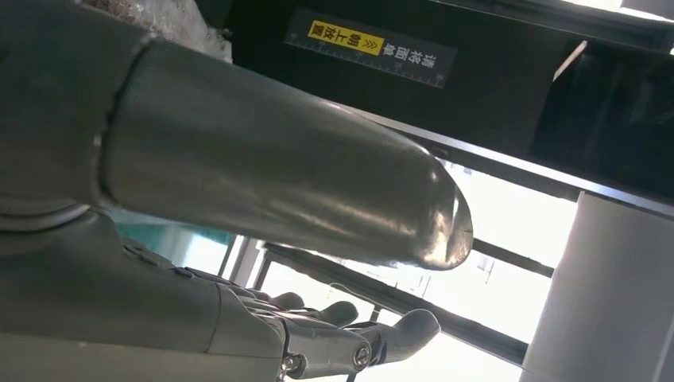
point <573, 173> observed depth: 0.342 m
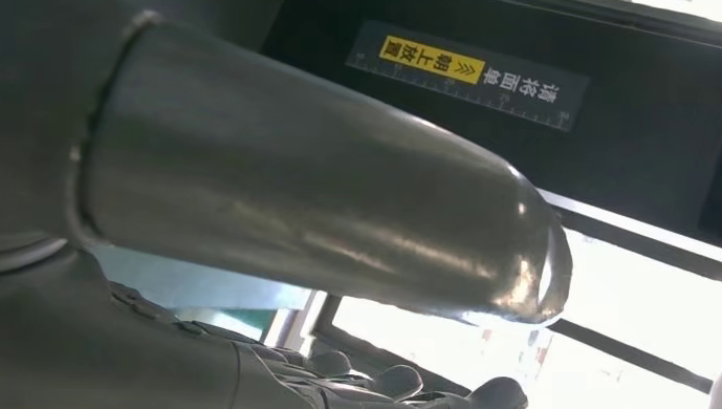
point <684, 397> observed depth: 2.088 m
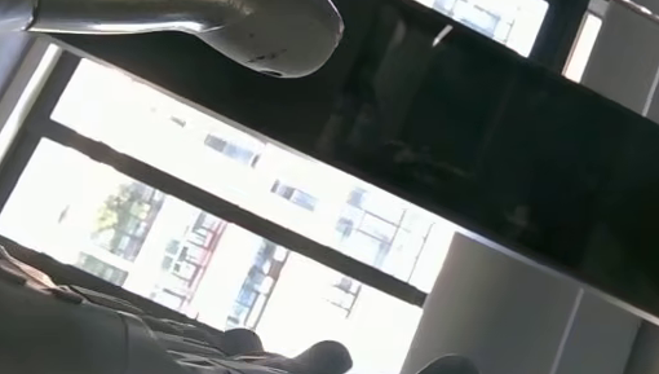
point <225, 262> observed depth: 2.680 m
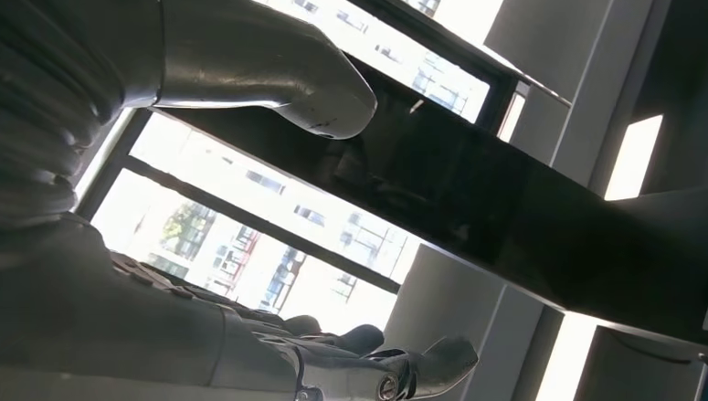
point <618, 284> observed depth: 0.427 m
